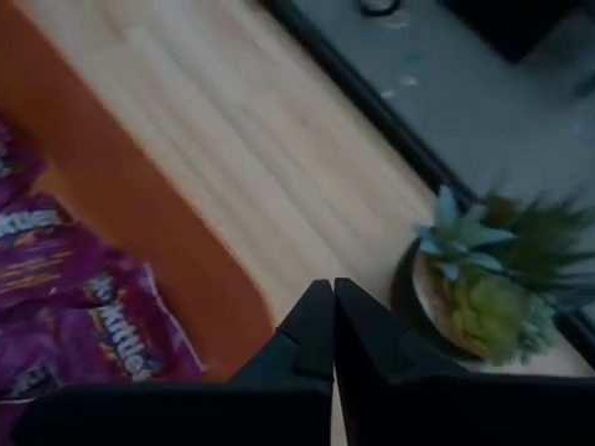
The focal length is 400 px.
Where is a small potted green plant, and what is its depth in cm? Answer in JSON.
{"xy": [489, 276], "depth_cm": 25.3}
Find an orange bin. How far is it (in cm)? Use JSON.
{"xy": [96, 156], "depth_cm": 23.4}
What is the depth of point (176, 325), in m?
0.248
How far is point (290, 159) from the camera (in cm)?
36.4
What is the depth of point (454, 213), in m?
0.267
